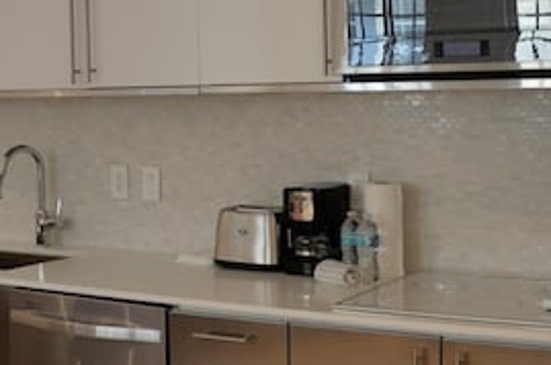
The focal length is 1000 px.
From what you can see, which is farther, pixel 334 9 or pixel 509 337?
pixel 334 9

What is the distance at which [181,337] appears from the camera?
294cm

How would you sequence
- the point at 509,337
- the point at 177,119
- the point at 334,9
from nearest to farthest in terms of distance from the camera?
1. the point at 509,337
2. the point at 334,9
3. the point at 177,119

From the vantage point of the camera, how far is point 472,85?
2717mm

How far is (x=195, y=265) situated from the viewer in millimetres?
3520

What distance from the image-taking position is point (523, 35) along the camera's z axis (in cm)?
260

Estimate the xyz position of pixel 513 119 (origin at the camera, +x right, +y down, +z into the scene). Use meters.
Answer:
(0.73, -0.19, 3.02)

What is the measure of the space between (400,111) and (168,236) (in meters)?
1.08

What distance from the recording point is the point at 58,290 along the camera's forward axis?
10.5ft

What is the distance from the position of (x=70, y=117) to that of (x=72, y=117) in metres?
0.01

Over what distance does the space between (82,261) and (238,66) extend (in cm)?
100

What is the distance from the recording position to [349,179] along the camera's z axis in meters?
3.35

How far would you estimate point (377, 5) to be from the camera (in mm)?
2820

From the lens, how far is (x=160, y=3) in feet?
10.8

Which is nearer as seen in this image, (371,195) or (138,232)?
(371,195)

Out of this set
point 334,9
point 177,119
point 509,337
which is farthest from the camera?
point 177,119

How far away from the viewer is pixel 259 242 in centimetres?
329

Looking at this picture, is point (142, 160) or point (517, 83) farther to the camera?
point (142, 160)

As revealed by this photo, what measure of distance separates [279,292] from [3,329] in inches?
38.7

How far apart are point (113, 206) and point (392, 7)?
1603 millimetres

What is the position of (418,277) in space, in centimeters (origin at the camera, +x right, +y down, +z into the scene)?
(44, 29, 307)

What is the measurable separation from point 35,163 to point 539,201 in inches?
83.3

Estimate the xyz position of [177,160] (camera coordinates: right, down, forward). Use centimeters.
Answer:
(-36, -8, 376)
